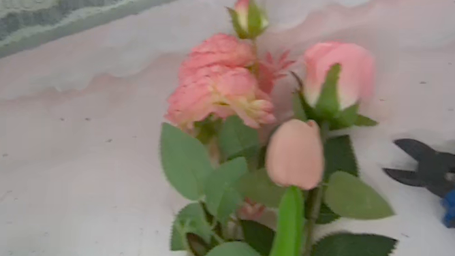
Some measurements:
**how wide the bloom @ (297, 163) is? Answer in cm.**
3.5 centimetres

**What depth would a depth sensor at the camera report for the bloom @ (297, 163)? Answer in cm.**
28.7 centimetres

